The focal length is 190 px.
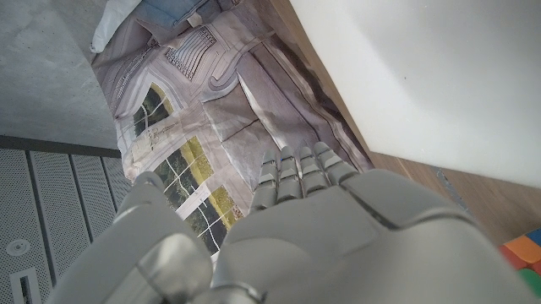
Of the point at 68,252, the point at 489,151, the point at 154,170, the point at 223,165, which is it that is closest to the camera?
the point at 489,151

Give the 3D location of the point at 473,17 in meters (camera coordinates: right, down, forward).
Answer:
(0.143, -0.089, 0.130)

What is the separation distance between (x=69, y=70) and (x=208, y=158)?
958 millimetres

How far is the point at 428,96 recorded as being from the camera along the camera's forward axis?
204 millimetres

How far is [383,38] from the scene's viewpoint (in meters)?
0.223

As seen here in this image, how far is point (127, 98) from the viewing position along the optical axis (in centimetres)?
83.7

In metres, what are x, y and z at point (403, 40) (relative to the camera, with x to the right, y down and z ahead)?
(0.143, -0.111, 0.196)

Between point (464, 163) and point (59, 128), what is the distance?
183.5 centimetres

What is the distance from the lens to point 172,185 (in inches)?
25.79

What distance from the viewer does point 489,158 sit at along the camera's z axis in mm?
172

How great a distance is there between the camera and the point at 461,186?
232 mm

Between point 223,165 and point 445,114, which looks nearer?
point 445,114

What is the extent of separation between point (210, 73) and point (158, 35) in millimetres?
377

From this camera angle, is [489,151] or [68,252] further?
[68,252]

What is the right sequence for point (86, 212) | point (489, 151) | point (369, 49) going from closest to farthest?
point (489, 151) → point (369, 49) → point (86, 212)

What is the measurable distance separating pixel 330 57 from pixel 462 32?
0.290 metres

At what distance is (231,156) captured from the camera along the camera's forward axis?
0.609 m

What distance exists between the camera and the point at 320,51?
1.451 feet

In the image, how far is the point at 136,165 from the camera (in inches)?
27.90

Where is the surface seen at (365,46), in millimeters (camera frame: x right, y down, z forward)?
(140, -144, 266)

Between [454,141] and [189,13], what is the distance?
984 millimetres

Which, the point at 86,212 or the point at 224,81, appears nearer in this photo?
the point at 224,81

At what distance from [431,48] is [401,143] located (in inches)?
6.74
